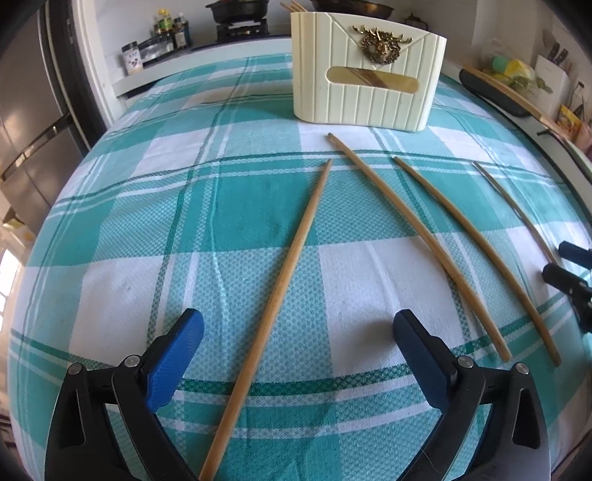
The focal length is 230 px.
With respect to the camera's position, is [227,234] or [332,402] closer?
[332,402]

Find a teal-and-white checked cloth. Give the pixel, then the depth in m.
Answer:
[138,291], 0.121 m

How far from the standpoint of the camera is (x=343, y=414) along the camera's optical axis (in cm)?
8.4

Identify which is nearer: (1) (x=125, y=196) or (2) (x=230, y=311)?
(2) (x=230, y=311)

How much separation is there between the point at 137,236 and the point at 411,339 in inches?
7.27

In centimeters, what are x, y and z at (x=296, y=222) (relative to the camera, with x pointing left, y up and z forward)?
(0.0, 1.2, 15.0)

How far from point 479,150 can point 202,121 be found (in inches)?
14.00

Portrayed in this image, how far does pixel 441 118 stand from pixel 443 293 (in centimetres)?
29.2

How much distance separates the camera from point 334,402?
0.088m

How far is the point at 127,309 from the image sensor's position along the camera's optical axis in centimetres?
11.3

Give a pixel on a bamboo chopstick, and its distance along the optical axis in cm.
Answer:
(283, 284), 12.4 cm

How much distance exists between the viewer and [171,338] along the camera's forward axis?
82 mm

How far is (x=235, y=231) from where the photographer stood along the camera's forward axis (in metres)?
0.147

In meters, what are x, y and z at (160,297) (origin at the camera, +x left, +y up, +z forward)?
(0.080, -0.033, 0.119)

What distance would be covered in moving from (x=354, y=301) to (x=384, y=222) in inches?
2.40

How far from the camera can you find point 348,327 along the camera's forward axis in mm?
109

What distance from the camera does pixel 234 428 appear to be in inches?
3.13

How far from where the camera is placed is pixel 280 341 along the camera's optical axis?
0.349 feet

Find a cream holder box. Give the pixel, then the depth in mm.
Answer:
(359, 105), 209 mm

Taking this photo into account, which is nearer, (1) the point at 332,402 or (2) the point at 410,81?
(1) the point at 332,402
